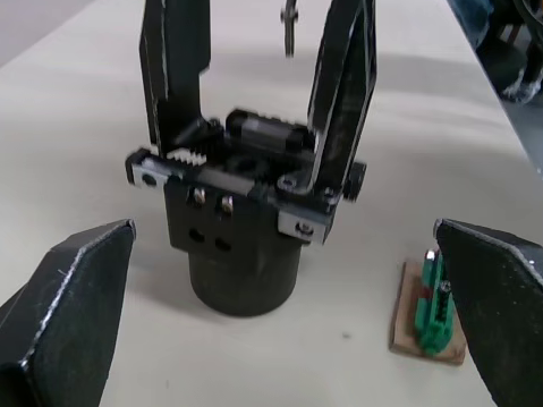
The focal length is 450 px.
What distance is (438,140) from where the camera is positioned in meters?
0.301

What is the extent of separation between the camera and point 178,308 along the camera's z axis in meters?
0.187

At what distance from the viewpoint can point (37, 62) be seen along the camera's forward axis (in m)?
0.354

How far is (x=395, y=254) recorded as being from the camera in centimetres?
22.0

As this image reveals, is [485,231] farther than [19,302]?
Yes

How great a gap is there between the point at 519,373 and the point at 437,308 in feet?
0.358

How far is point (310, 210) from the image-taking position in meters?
0.144

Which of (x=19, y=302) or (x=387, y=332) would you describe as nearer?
(x=19, y=302)

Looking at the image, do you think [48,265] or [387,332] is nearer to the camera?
[48,265]

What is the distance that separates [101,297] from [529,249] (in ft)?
0.246

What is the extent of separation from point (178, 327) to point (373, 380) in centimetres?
7.9

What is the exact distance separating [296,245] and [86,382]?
10.5 cm

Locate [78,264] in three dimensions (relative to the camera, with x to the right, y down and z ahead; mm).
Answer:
(-31, 10, 71)

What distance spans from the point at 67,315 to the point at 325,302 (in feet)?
0.470

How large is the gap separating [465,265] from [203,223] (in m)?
0.085

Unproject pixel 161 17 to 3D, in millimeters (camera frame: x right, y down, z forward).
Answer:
(-32, -54, 128)

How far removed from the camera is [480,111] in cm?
33.3

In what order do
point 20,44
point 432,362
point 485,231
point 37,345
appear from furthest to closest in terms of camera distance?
1. point 20,44
2. point 432,362
3. point 485,231
4. point 37,345

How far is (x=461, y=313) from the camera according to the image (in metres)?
0.092

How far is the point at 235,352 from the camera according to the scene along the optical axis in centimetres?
17.4

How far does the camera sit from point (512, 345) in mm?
75

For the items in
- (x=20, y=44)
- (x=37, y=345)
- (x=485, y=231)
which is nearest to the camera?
(x=37, y=345)

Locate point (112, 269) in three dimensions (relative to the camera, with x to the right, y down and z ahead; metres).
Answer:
(-0.031, 0.013, 0.085)
